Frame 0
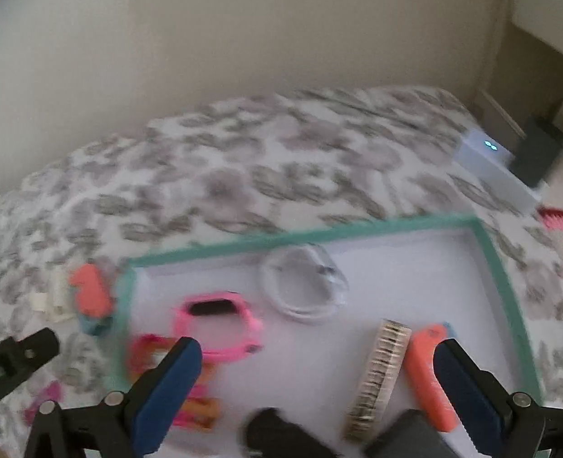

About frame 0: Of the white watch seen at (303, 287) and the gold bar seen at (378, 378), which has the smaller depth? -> Looks like the gold bar.
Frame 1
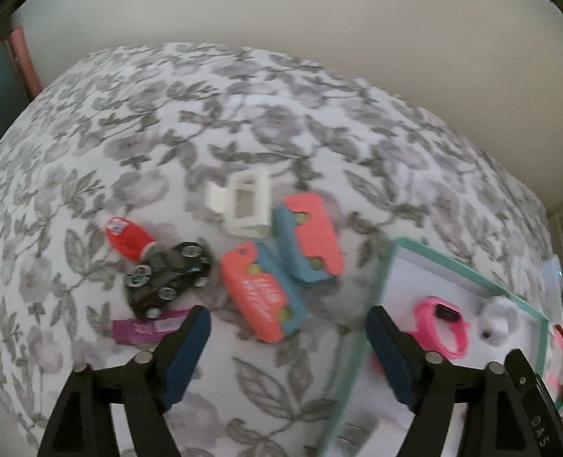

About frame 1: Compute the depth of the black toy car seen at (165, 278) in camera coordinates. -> Estimated at 14.5 cm.
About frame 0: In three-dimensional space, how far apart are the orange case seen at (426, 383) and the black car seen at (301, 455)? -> Around 8.5 cm.
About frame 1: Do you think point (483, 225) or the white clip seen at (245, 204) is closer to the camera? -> The closer one is the white clip seen at (245, 204).
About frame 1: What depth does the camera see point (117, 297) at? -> About 16.1 cm.
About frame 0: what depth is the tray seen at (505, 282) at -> I'd estimate 15.4 cm.
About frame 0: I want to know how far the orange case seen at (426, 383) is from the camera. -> Its depth is about 13.1 cm.
